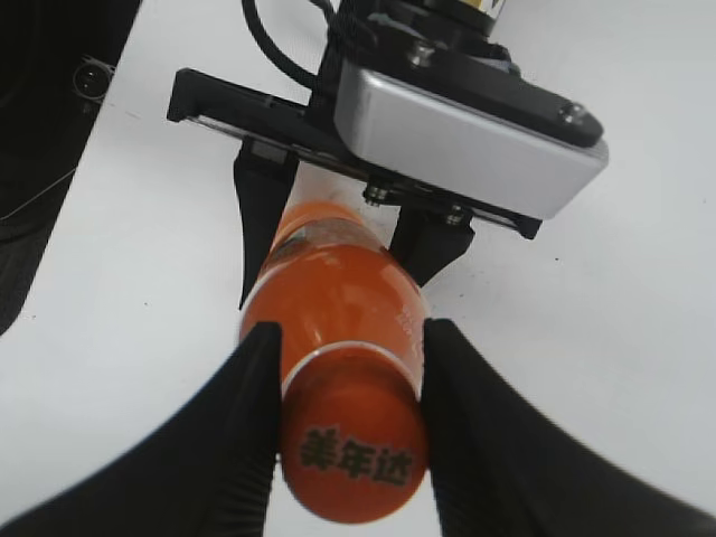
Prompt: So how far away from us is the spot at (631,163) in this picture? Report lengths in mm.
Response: 372 millimeters

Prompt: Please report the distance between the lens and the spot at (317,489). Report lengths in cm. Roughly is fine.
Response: 10 centimeters

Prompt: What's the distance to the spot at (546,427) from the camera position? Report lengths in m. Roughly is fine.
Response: 0.08 meters

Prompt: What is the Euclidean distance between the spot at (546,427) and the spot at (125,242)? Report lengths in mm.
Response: 284 millimeters

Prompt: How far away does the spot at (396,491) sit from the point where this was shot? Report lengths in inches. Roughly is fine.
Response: 4 inches

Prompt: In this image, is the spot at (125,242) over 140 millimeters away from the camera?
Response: Yes

